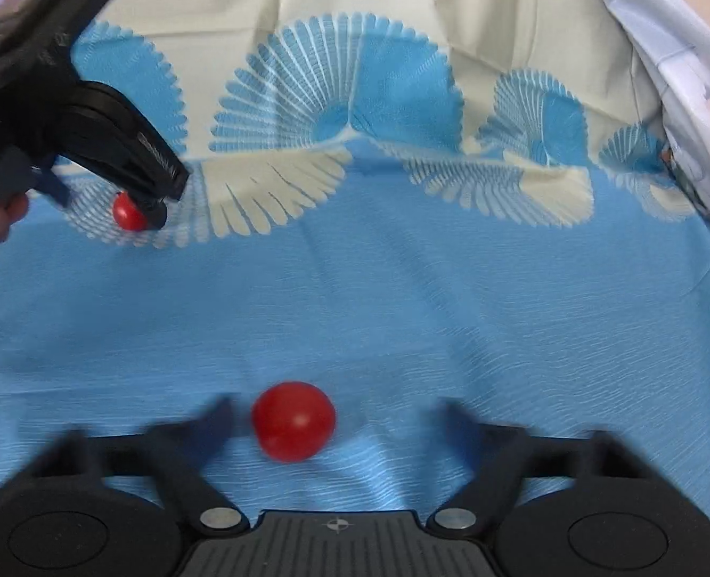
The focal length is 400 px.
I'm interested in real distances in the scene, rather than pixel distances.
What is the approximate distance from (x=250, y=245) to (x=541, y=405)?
180mm

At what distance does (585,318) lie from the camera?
21.2 cm

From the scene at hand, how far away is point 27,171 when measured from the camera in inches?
5.28

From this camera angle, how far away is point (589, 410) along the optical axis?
15.5 cm

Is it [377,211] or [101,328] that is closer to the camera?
[101,328]

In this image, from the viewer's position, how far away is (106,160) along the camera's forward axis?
0.155m

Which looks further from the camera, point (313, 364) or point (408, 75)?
point (408, 75)

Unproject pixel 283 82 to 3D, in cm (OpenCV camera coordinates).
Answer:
(-6.7, -20.0, 34.6)

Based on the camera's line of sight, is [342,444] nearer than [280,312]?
Yes

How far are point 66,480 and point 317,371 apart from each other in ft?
0.381

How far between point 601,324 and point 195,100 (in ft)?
1.237

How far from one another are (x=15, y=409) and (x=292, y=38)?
1.231ft

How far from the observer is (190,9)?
28.8cm

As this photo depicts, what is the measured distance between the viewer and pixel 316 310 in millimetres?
194

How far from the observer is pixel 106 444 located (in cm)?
7.3

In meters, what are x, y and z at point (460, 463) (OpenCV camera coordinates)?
(0.039, 0.063, 0.131)

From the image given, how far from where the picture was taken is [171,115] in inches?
12.72

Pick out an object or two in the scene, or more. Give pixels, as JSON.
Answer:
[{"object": "pale printed fabric", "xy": [706, 112]}]
